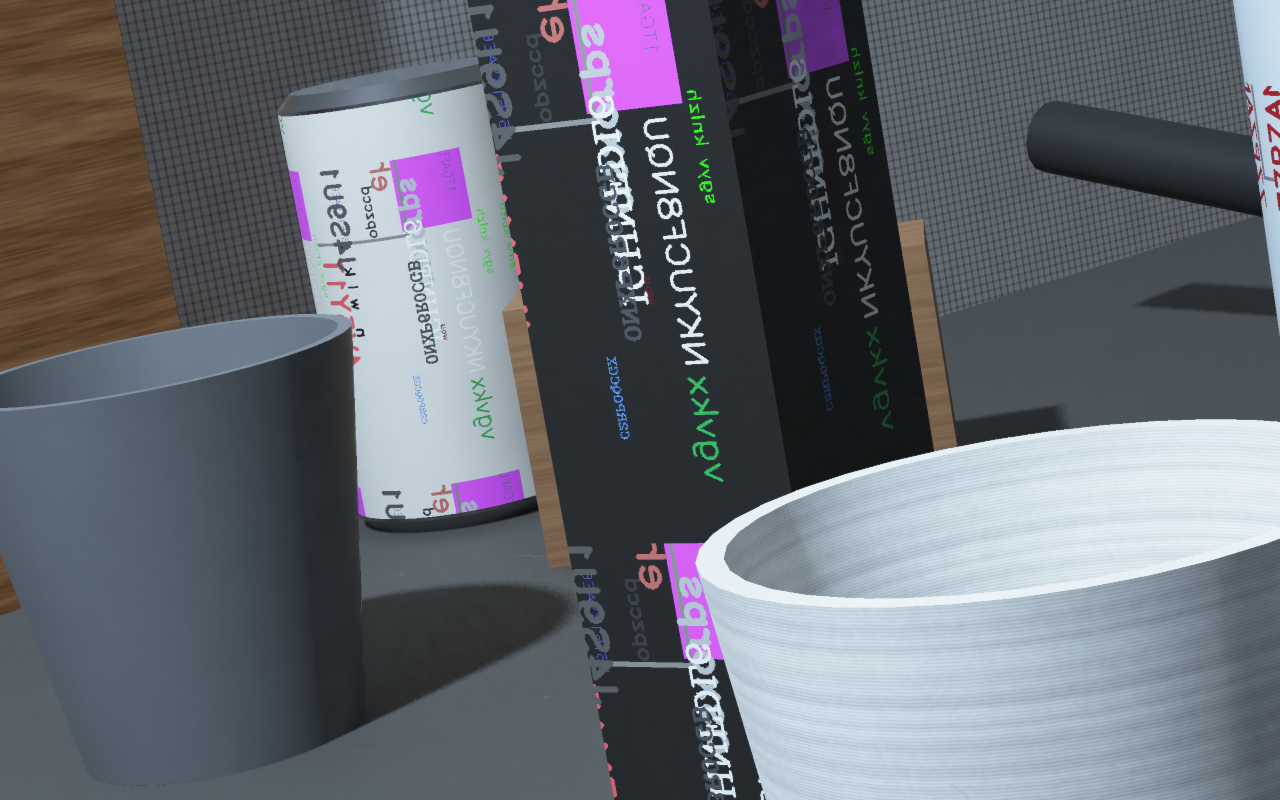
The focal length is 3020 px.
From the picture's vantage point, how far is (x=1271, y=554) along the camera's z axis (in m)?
0.286

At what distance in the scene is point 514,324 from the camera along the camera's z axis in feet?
2.442

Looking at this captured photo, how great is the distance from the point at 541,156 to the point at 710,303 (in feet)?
0.114

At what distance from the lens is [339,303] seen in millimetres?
817

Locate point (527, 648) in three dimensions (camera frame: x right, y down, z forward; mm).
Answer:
(-25, 56, 681)

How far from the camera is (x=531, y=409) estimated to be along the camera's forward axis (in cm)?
74.8

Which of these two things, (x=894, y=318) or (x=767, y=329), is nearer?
(x=767, y=329)

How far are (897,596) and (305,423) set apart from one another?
0.287 m

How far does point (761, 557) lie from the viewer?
33.3 cm

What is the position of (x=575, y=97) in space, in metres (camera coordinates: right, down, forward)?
(-0.009, -0.044, 0.440)

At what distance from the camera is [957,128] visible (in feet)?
11.932

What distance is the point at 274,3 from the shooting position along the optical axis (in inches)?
125.94

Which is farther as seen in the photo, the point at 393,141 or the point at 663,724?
the point at 393,141

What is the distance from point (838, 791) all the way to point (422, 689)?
1.214 ft

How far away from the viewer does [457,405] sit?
81.2cm

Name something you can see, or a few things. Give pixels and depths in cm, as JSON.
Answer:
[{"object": "cup", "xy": [190, 543], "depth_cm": 60.6}]

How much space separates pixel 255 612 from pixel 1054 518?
0.970 ft

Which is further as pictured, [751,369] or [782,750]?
[751,369]
